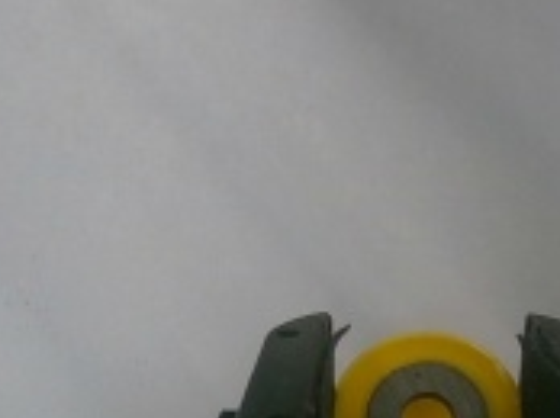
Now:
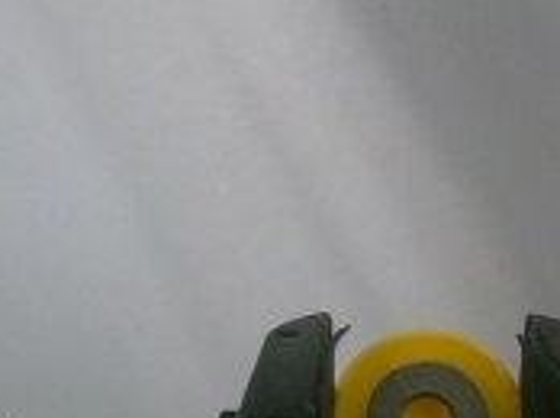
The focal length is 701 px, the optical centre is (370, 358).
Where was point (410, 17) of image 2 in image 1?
out of view
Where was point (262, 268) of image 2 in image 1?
[183, 303]
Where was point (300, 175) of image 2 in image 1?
[226, 155]
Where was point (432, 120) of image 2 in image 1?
[414, 52]
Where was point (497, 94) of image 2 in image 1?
[501, 5]
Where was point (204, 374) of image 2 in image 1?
out of view
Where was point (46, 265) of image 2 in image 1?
out of view
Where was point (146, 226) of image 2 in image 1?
out of view
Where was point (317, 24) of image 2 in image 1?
out of view
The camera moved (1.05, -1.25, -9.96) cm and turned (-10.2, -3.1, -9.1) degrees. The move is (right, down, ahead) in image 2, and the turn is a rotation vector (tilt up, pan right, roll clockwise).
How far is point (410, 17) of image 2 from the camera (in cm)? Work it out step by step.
Match in image 1: out of view, so can't triangulate
Depth by eye ≈ 25.0 cm
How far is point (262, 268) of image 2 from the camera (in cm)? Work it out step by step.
Match in image 1: (183, 303)
Lens distortion: small
With the camera's turn undone = (183, 303) rotated by (10.2, 3.1, 9.1) degrees = (239, 149)
Shift in y = 149 - 268 = -119 px
Pixels from centre = 149 - 358 = -209 px
Depth = (focal length * move down - pixels from centre * move ahead) / shift = (701 * (-1.25) - (-209) * (-9.96)) / (-119) = (-876.25 - 2081.64) / (-119) = -2957.89 / (-119) = 24.9 cm
